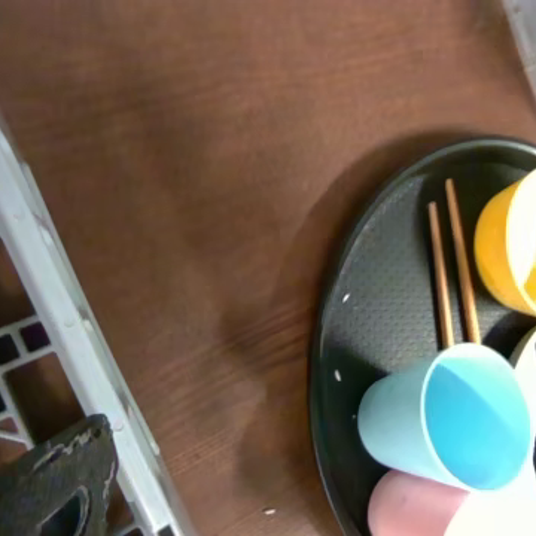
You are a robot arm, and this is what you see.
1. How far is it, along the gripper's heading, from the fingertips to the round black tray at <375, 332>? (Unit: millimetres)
209 mm
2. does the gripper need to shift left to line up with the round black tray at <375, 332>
No
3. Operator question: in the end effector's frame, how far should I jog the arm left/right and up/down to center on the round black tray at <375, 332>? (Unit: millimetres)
Right by 32 mm, down by 113 mm
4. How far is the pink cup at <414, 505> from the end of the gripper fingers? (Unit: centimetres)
21.0 cm
